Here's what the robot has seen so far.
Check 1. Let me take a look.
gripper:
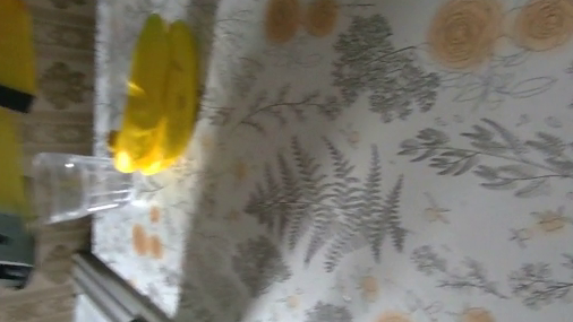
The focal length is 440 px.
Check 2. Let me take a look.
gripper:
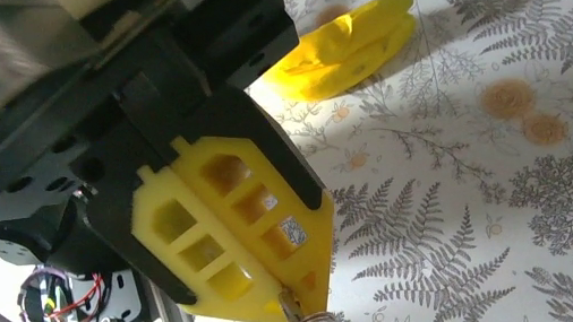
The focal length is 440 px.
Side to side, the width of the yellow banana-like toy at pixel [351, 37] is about six centimetres.
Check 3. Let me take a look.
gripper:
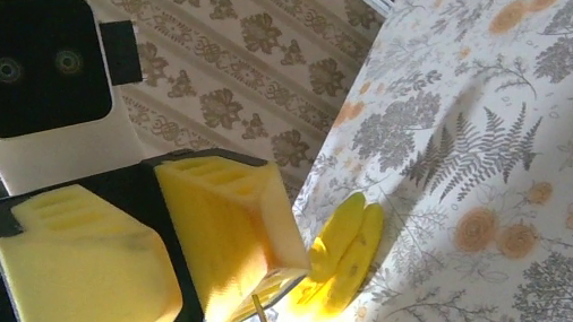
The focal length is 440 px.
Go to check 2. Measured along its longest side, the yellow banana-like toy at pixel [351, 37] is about fifteen centimetres.
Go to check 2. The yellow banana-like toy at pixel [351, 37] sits thirty-nine centimetres from the camera.
